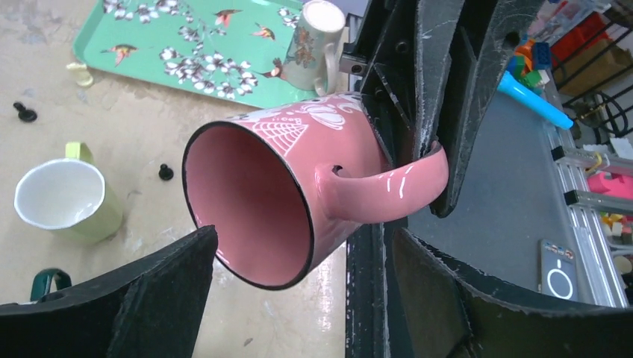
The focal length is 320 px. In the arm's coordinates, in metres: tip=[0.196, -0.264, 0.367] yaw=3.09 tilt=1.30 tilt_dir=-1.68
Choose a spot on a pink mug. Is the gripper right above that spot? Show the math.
Pink mug: at (301, 178)
Spot straight below the gripper: (304, 234)
Gap right in the image ≈ -0.009 m
Gap up in the image ≈ 0.012 m
Image right, in the arm's axes = (cos(yaw), sin(yaw)) = (cos(3.09), sin(3.09)) = (-0.999, 0.052)
Image up, in the arm's axes = (-sin(yaw), cos(yaw)) = (-0.052, -0.999)
Move = gap right · image right + gap up · image up = -0.009 · (-0.999, 0.052) + 0.012 · (-0.052, -0.999) = (0.008, -0.012) m
Goal = tip + move = (0.196, -0.264) + (0.008, -0.012) = (0.204, -0.276) m
Distance to move = √(0.008² + (-0.012)²) = 0.014 m
Lined up (within 0.02 m)? 0.014 < 0.02, so yes
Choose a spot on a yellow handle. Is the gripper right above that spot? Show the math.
Yellow handle: at (78, 152)
Spot straight below the gripper: (304, 234)
Gap right in the image ≈ -0.230 m
Gap up in the image ≈ 0.151 m
Image right, in the arm's axes = (cos(yaw), sin(yaw)) = (cos(3.09), sin(3.09)) = (-0.999, 0.052)
Image up, in the arm's axes = (-sin(yaw), cos(yaw)) = (-0.052, -0.999)
Move = gap right · image right + gap up · image up = -0.230 · (-0.999, 0.052) + 0.151 · (-0.052, -0.999) = (0.222, -0.163) m
Goal = tip + move = (0.196, -0.264) + (0.222, -0.163) = (0.418, -0.427) m
Distance to move = √(0.222² + (-0.163)²) = 0.275 m
Lined up (within 0.02 m)? 0.275 ≥ 0.02, so no
